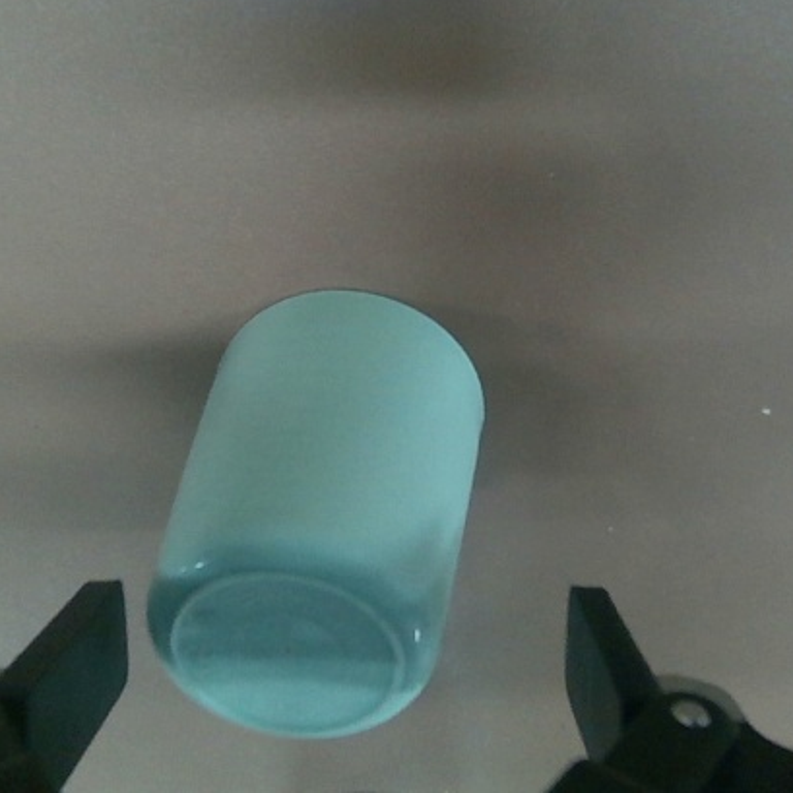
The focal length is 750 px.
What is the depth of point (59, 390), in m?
0.215
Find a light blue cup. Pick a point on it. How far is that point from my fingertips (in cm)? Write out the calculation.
Where the fingertips would meet: pixel (354, 603), depth ≈ 16.4 cm
Light blue cup: pixel (311, 545), depth ≈ 12.9 cm
Forward = object depth − fingertip depth = 12.9 − 16.4 = -3.5 cm
Right of the fingertips ≈ -0.5 cm
Down from the fingertips ≈ -2.3 cm
Straight-line distance = √(forward² + right² + down²) = √((-3.5)² + (-0.5)² + (-2.3)²) = 4.2 cm
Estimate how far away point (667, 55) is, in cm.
16.5
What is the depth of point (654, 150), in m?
0.175
